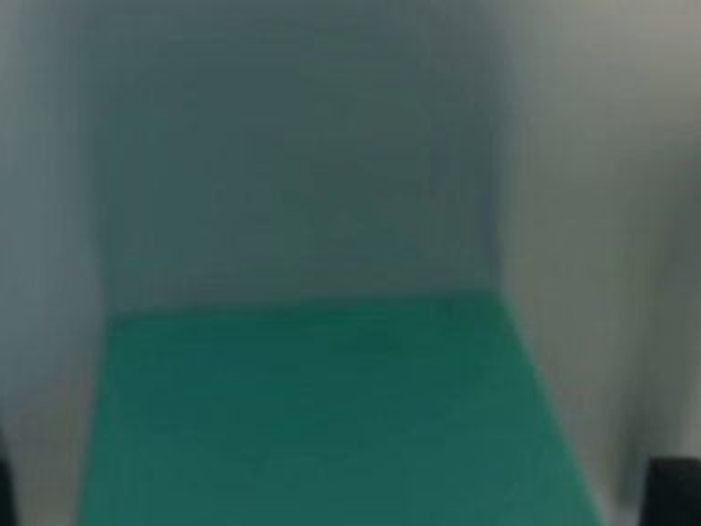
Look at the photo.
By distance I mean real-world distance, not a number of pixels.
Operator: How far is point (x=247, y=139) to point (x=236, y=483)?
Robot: 3.2 cm.
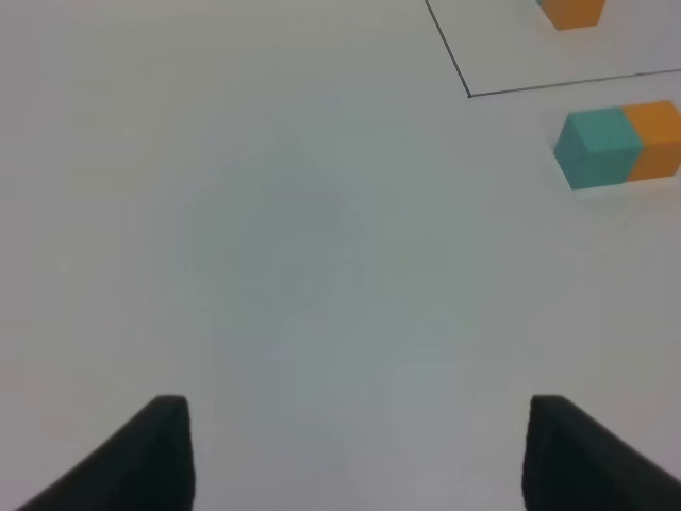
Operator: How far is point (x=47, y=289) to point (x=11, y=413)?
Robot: 8.5 cm.
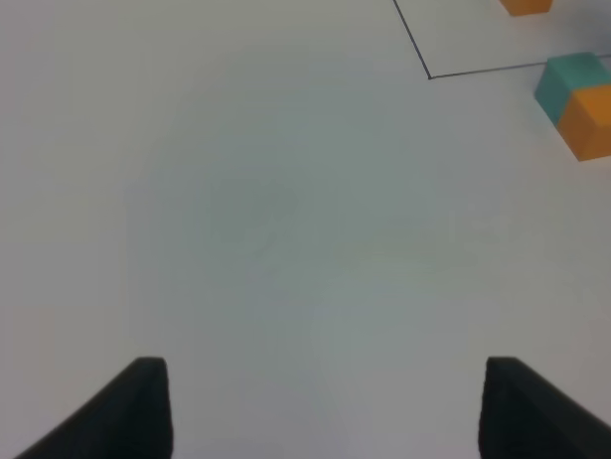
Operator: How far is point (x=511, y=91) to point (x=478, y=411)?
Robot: 29.8 cm.
